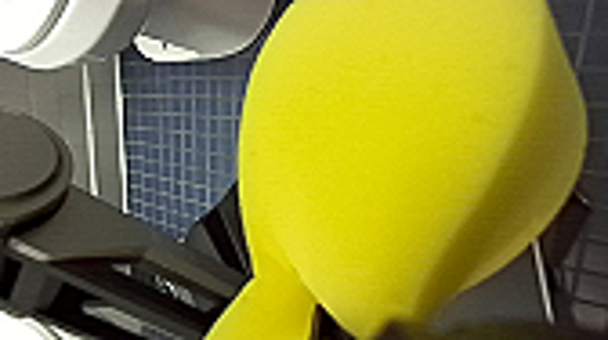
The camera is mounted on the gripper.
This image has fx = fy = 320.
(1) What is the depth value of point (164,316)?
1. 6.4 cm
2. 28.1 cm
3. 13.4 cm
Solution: 2
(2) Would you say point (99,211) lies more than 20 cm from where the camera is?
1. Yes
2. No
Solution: 1
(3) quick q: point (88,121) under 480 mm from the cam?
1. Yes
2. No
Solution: 2
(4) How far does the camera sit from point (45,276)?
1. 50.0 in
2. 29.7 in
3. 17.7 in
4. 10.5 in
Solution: 4
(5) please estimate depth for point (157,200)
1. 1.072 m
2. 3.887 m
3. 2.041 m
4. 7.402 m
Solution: 1
